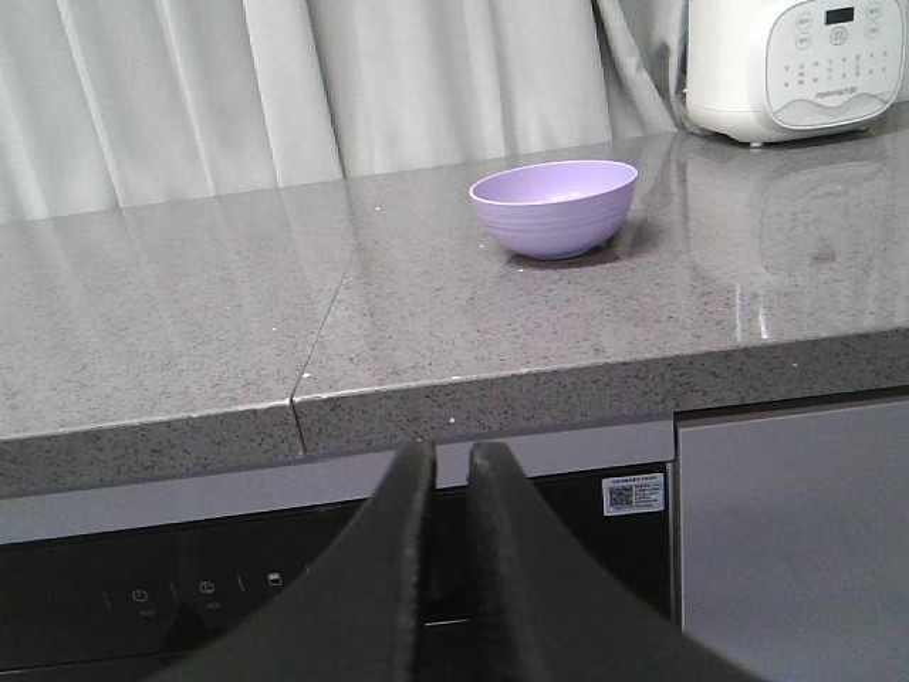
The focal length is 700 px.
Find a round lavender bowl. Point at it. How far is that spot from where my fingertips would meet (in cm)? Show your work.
Where the fingertips would meet: at (453, 494), depth ≈ 12.0 cm
Round lavender bowl: at (557, 209), depth ≈ 50.9 cm
Ahead = object depth − fingertip depth = 50.9 − 12.0 = 38.9 cm
Right of the fingertips ≈ 7.6 cm
Down from the fingertips ≈ -10.9 cm
Total distance = √(ahead² + right² + down²) = √(38.9² + 7.6² + (-10.9)²) = 41.1 cm
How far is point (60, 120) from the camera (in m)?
0.977
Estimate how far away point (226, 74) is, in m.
0.953
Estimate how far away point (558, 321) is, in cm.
45.8
